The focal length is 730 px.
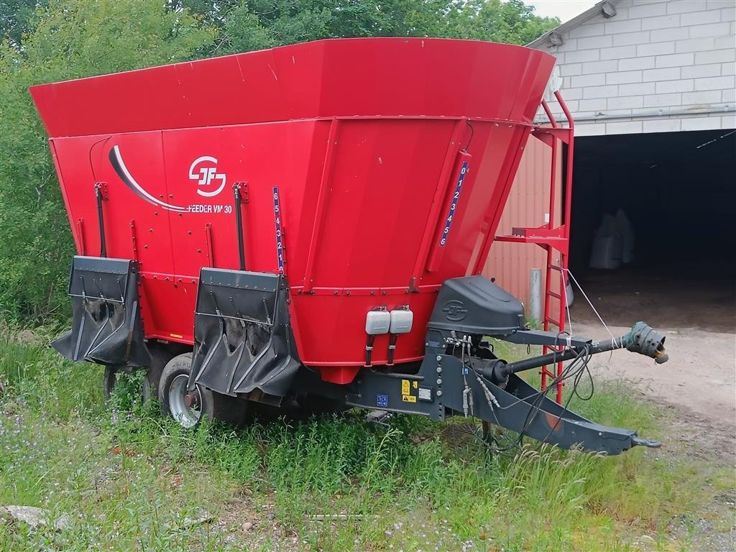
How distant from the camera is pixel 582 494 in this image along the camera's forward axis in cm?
471

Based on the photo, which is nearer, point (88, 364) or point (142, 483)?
point (142, 483)

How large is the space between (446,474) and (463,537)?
78 centimetres

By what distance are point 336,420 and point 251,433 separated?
68 cm

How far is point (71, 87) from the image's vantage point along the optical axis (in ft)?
20.5

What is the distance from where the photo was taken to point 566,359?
16.4ft

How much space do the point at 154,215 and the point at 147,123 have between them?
74 cm

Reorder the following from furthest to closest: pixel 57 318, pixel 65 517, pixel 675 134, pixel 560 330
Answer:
1. pixel 675 134
2. pixel 57 318
3. pixel 560 330
4. pixel 65 517

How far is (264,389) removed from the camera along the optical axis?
4.91m

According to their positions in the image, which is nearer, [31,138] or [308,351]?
[308,351]

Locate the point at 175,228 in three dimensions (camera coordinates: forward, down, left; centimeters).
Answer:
(583, -38, 154)

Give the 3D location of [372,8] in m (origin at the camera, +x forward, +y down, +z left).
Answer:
(16.55, -6.05, -0.11)

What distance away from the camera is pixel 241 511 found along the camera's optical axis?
470cm

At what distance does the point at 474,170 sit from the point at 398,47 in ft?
3.33

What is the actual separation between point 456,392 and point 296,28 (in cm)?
1232

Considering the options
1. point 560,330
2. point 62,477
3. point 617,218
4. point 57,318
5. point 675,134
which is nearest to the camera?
point 62,477

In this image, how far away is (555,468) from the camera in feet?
15.8

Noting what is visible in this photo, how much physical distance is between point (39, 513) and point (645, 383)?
660cm

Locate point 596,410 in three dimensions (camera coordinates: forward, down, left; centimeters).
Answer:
(642, 118, -201)

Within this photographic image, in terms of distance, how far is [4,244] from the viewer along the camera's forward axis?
349 inches

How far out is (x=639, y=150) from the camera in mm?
17453

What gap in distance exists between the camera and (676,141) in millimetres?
14992

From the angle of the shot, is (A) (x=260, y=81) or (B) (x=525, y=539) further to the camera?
(A) (x=260, y=81)
